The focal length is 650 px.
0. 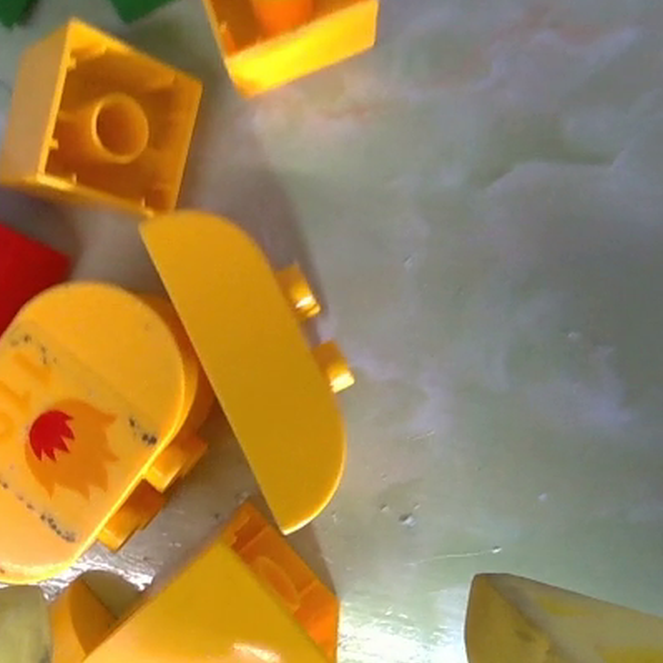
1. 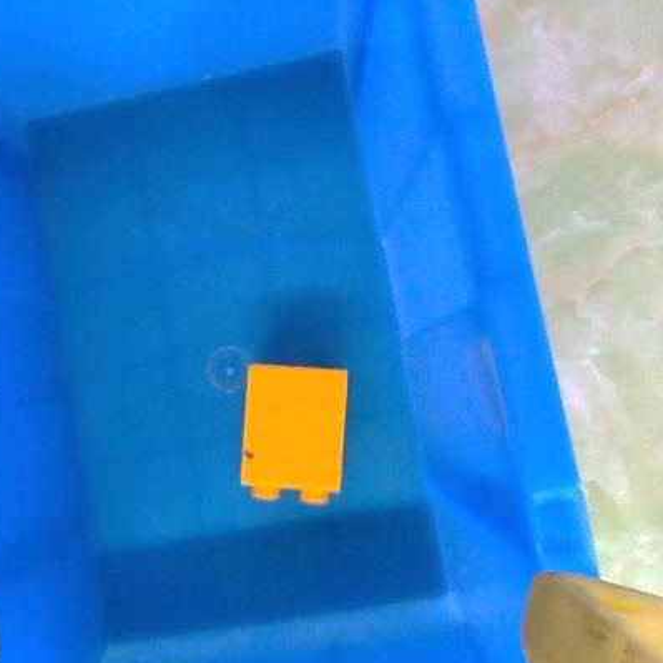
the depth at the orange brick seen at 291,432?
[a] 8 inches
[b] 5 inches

[a] 8 inches

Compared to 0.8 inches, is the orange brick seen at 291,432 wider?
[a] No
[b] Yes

[b] Yes

